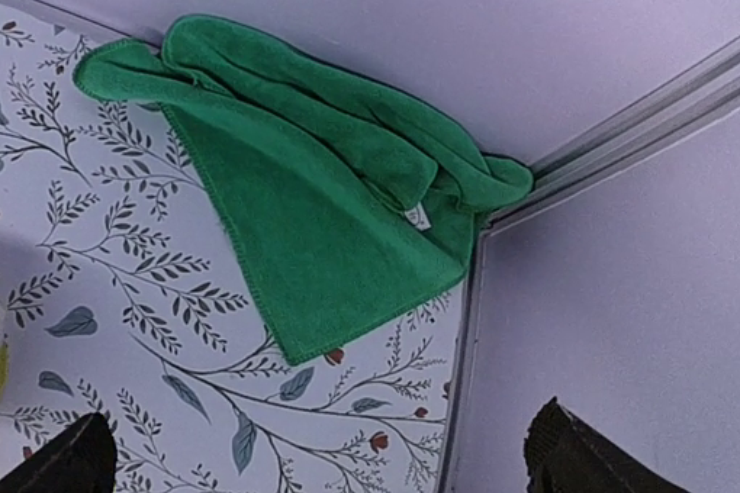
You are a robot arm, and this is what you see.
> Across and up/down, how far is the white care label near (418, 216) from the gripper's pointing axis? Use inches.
3.1 inches right / 3.5 inches down.
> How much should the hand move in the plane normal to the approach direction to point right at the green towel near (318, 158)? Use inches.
0.1 inches right / 1.6 inches down.
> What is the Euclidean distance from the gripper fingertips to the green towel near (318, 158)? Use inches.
Around 10.4 inches.
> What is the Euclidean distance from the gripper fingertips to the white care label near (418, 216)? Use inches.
Around 11.5 inches.
